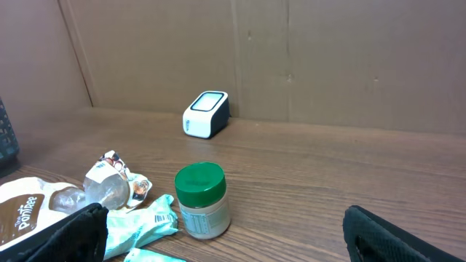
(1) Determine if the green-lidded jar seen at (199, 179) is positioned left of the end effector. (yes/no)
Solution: Yes
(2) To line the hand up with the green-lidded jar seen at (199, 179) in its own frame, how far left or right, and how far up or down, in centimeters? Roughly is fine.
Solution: 4 centimeters to the left and 11 centimeters down
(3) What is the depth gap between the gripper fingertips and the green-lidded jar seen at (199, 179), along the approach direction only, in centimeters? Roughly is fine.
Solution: 18 centimeters
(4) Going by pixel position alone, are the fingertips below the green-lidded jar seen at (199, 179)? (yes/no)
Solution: Yes
